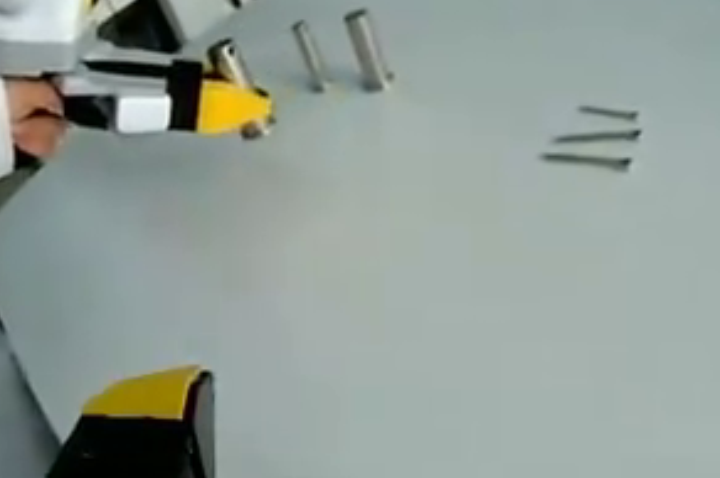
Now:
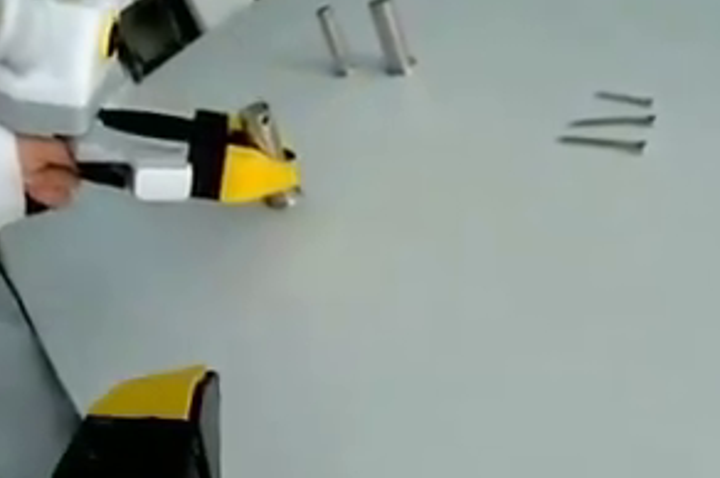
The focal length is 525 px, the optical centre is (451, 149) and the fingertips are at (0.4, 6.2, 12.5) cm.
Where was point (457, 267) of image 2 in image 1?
[439, 287]
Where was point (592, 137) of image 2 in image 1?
[576, 154]
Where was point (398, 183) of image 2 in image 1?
[377, 200]
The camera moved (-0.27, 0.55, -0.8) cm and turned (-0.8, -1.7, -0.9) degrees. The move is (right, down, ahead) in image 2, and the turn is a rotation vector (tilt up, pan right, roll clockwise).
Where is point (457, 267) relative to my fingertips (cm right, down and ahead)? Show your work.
Same point in image 1: (439, 287)
Lens distortion: too large to triangulate
Depth ≈ 25.9 cm
Right of the camera = (x - centre x) · depth / focal length = (457 - 451) · 25.9 / 525 = 0.3 cm
Down from the camera = (y - centre y) · depth / focal length = (267 - 149) · 25.9 / 525 = 5.8 cm
From the fingertips = (right, down, depth) - fingertips = (0.3, 5.8, 25.9) - (0.4, 6.2, 12.5) = (-0.1, -0.4, 13.4) cm
Between the fingers? no
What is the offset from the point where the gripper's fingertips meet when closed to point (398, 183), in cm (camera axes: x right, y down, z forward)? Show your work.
Same point in image 1: (377, 200)
Lens distortion: small
Corrected for the turn = (377, 200) rotated by (0.8, 1.7, 0.9) degrees = (392, 191)
Shift in y = 191 - 183 = 8 px, too small to triangulate
Depth ≈ 32.0 cm
Right of the camera = (x - centre x) · depth / focal length = (398 - 451) · 32.0 / 525 = -3.2 cm
Down from the camera = (y - centre y) · depth / focal length = (183 - 149) · 32.0 / 525 = 2.1 cm
From the fingertips = (right, down, depth) - fingertips = (-3.2, 2.1, 32.0) - (0.4, 6.2, 12.5) = (-3.6, -4.1, 19.5) cm
Between the fingers? no
